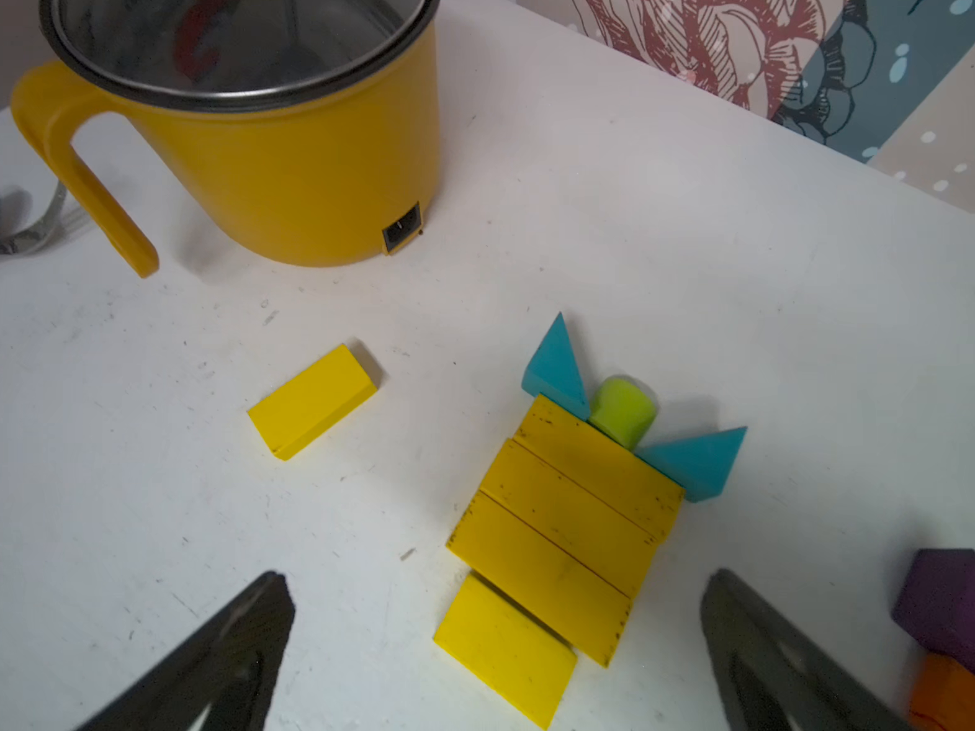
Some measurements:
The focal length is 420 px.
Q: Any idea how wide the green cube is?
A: roughly 1.3 inches
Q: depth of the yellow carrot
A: roughly 8.4 inches
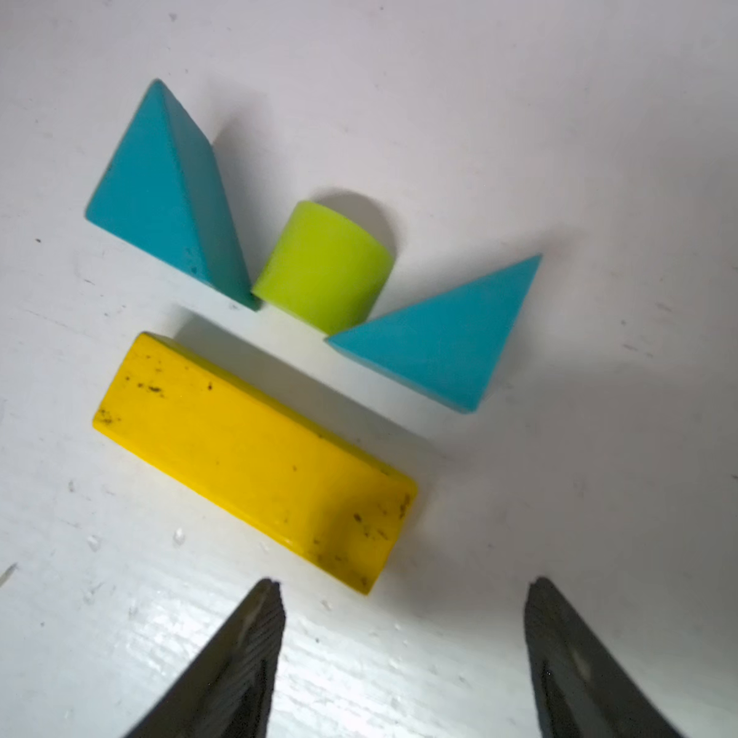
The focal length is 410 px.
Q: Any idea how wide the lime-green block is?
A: roughly 1.3 inches
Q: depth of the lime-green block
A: roughly 4.6 inches
